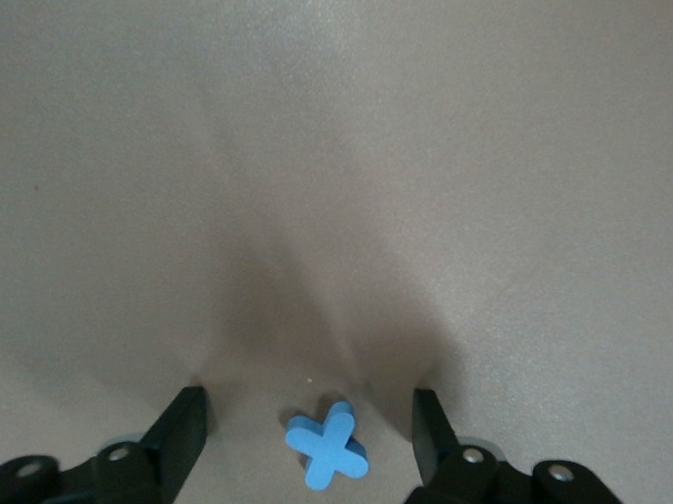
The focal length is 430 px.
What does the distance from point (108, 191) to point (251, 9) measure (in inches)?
2.93

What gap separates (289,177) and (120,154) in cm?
5.6

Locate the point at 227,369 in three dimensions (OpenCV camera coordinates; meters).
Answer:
(-0.037, 0.040, 0.146)

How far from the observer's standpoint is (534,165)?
13.8 cm

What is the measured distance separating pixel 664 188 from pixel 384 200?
0.090m

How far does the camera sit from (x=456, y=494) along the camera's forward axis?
0.089m

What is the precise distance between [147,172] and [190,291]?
4.1 centimetres

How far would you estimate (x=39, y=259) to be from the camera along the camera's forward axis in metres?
0.144

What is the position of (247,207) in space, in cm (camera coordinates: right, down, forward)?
(-2.9, -1.5, 14.1)

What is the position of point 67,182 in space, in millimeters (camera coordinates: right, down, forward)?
(-89, -23, 141)

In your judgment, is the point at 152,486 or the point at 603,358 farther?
the point at 603,358

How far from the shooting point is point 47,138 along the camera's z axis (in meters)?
0.140

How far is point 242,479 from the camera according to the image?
15.0 centimetres

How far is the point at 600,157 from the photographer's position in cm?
13.7

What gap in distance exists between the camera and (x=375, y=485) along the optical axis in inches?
5.89

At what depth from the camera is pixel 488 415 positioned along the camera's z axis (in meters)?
0.146

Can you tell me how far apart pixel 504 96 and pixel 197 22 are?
3.92 inches

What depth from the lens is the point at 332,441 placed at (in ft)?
0.462

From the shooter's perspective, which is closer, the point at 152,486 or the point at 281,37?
the point at 152,486

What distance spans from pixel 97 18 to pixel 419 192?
0.382ft
